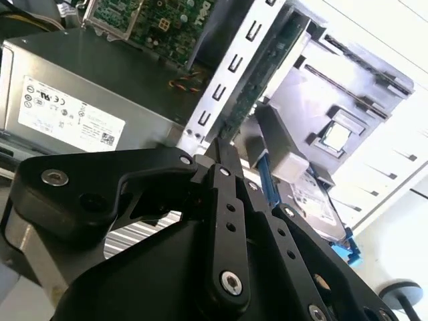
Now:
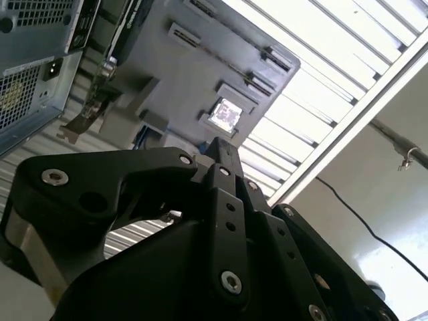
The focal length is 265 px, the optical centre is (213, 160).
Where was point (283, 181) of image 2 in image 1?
[377, 193]
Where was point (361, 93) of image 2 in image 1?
out of view
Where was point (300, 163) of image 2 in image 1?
[396, 176]
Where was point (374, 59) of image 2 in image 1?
out of view
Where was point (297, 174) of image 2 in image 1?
[393, 187]
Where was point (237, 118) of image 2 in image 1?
[346, 139]
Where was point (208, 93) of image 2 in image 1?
[321, 118]
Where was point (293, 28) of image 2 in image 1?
[414, 55]
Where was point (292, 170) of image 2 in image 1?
[387, 183]
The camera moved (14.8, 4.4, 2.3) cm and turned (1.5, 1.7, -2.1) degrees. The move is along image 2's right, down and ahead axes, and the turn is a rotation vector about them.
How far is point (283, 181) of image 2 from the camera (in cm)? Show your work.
In image 1: (377, 193)
Lens distortion: small
Without the rotation = (377, 193) rotated by (-1.5, -1.7, 2.1) degrees = (366, 205)
Shift in x = 366 − 283 = 83 px
Pixels from centre = 366 − 213 = 153 px
Depth = (focal length × move right − pixels from centre × move ahead) ÷ shift = (265 × 14.8 − 153 × 2.3) ÷ 83 = (3922 − 351.9) ÷ 83 = 3570.1 ÷ 83 = 43.0 cm
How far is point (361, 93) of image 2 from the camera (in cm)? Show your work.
In image 1: out of view, so can't triangulate
Estimated depth ≈ 35.4 cm
